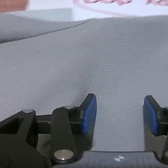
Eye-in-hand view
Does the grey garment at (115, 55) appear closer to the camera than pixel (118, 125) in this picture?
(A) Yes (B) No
B
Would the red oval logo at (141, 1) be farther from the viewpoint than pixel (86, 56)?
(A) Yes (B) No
A
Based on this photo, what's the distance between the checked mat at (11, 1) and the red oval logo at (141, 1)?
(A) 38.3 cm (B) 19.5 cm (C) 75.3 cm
B
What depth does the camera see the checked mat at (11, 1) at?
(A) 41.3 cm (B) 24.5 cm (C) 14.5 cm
B
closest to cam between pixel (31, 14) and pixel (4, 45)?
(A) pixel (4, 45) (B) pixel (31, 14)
A
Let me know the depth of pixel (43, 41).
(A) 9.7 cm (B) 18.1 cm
B
